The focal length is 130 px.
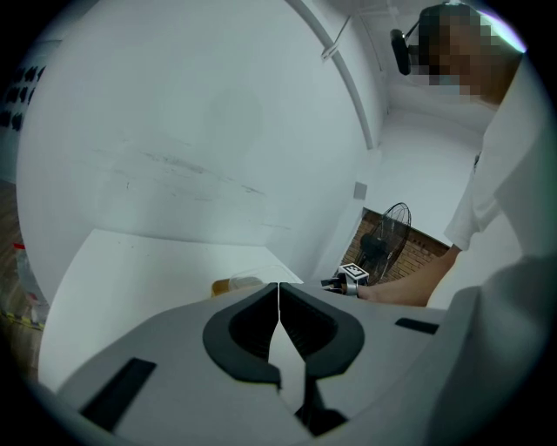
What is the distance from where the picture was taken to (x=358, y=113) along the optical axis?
0.902m

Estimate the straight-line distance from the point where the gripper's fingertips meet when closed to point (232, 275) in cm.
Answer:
38.2

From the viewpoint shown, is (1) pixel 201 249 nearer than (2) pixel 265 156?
Yes

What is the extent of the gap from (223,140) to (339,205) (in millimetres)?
1241

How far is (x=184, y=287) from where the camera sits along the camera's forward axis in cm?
28.7

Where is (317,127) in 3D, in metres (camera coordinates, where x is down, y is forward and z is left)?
(-0.565, 0.672, -0.231)

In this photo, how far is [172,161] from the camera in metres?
0.338

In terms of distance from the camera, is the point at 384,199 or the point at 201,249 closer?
the point at 201,249

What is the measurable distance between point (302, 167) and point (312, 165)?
0.345ft

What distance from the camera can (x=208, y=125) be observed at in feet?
1.171

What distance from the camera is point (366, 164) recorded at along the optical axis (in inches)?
54.61

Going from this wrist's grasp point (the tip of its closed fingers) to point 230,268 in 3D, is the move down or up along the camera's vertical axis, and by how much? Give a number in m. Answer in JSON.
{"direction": "down", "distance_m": 0.120}

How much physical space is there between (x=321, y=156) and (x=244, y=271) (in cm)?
82.3

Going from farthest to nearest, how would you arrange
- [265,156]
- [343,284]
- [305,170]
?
[305,170]
[265,156]
[343,284]

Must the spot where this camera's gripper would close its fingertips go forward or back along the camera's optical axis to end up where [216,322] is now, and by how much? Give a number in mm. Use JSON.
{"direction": "back", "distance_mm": 58}

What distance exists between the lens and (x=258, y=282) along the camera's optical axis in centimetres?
38.7

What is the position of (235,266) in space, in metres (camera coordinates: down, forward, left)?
(0.173, 0.484, 0.169)

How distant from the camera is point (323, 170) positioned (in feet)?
2.885

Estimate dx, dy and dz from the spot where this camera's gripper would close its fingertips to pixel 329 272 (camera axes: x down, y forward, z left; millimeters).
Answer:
(674, 1647, -723)

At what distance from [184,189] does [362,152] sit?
65.96 inches

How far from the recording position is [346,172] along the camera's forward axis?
1.149 meters

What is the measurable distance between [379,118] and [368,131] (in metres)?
0.424

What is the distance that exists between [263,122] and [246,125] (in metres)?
0.079

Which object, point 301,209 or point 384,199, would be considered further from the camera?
point 384,199

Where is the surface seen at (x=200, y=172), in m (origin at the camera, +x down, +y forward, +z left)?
(-0.178, 0.413, 0.278)

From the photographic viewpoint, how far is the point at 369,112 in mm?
919

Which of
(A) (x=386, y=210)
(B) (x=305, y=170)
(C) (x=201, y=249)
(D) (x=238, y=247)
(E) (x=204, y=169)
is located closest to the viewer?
(E) (x=204, y=169)
